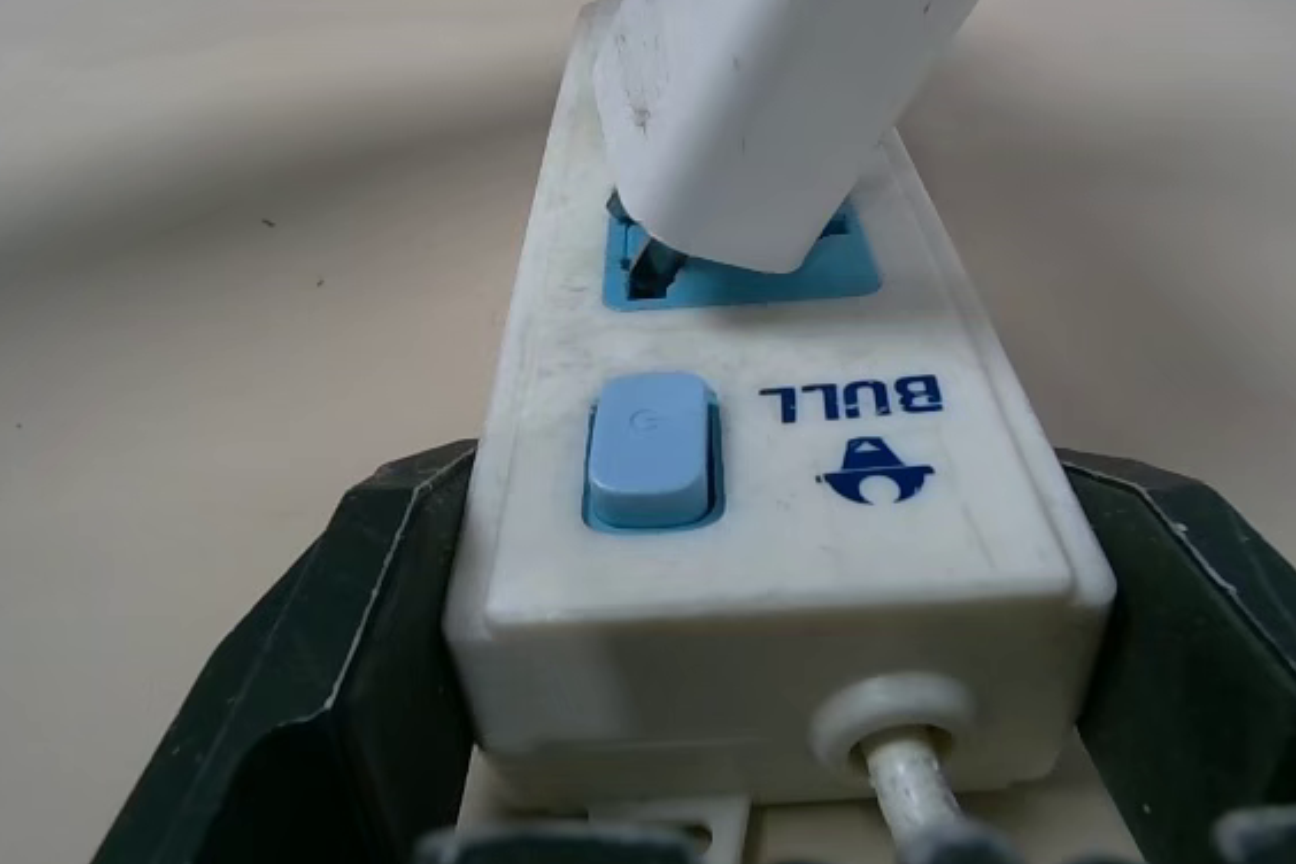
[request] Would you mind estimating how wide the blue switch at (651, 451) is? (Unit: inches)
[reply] Approximately 0.4 inches.
